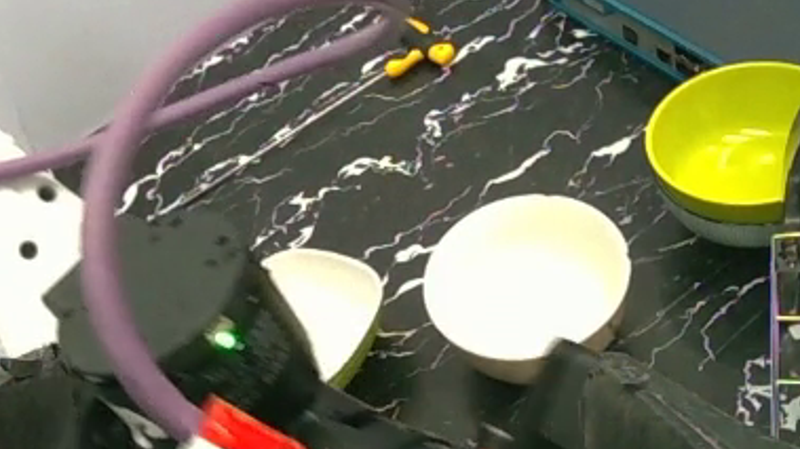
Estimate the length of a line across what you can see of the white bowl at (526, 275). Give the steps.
Actual span: about 11.6 cm
Edge pixels: (436, 326), (624, 240)
Span in the image = sqrt((624 - 436)^2 + (326 - 240)^2) = 207 px
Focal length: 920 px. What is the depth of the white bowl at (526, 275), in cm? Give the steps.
Distance from the camera = focal length * actual span / span in the image = 920 * 11.6 / 207 = 51.6 cm
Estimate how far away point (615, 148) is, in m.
0.642
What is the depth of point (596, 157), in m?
0.642
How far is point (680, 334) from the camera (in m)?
0.533
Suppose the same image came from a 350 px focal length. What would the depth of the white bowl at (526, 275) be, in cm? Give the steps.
Distance from the camera = focal length * actual span / span in the image = 350 * 11.6 / 207 = 19.6 cm
